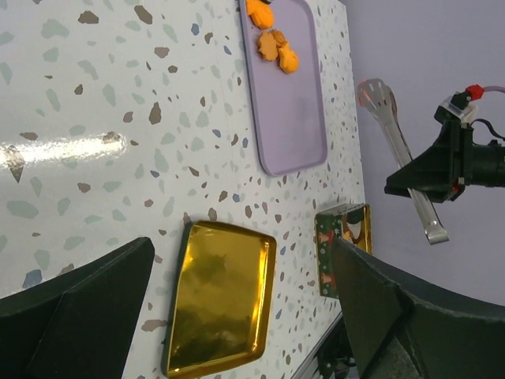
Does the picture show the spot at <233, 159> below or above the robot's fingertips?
above
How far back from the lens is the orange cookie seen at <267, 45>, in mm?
approx. 464mm
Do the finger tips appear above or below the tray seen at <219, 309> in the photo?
above
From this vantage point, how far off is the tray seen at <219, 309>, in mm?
approx. 393mm
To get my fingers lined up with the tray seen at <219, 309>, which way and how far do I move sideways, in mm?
left by 40mm
